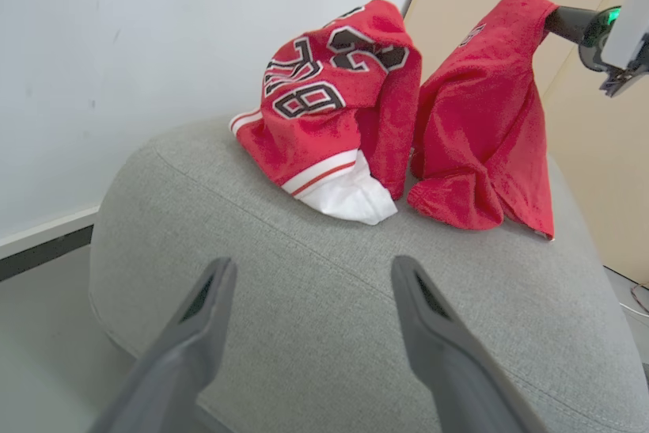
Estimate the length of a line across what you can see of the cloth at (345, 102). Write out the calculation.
Real size ≈ 14.9 cm
Edge pixels: (273, 56), (411, 144)
Size in the image = √((411 - 273)² + (144 - 56)²) = 164 px
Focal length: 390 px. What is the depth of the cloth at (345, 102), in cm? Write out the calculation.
Depth = focal length × real size / size in the image = 390 × 14.9 / 164 = 35.4 cm
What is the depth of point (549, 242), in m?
0.392
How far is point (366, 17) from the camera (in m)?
0.316
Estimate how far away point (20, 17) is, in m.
0.406
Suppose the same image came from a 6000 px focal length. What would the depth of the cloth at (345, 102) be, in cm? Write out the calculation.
Depth = focal length × real size / size in the image = 6000 × 14.9 / 164 = 545.1 cm
